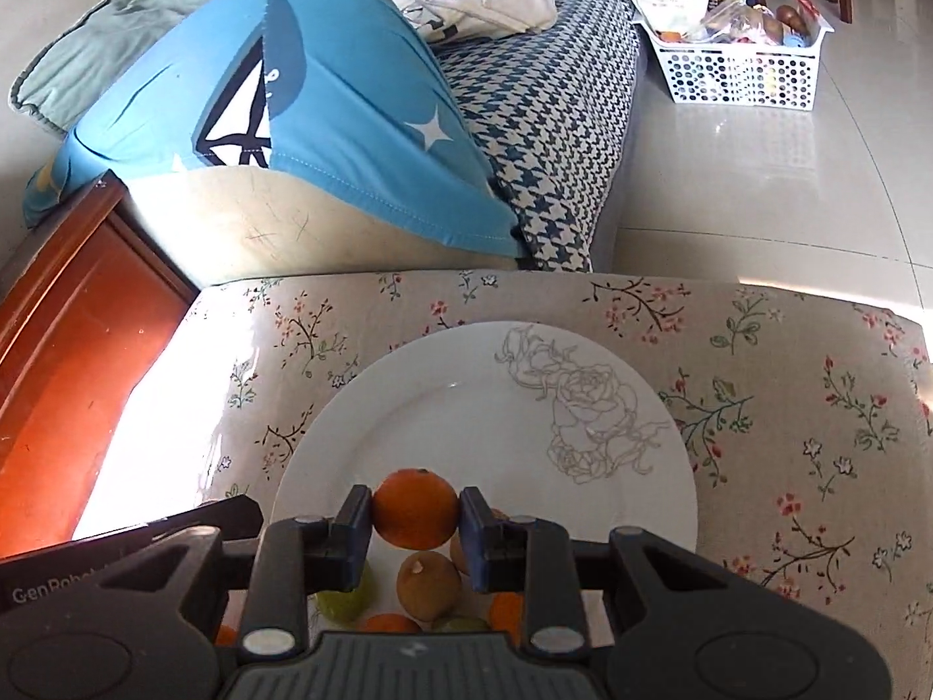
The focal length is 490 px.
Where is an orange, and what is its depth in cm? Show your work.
Location: (413, 505)
Edges: (415, 468), (415, 550)
Size in pixels = 550 - 468 = 82 px
Actual size ≈ 2.3 cm
Distance = focal length · actual size / size in pixels = 490 · 2.3 / 82 = 13.7 cm
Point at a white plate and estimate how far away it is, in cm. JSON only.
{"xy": [526, 413], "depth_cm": 23.1}
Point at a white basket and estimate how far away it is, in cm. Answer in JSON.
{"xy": [746, 74], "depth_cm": 68.0}
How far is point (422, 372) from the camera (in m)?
0.263
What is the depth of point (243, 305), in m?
0.395
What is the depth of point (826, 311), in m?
0.183
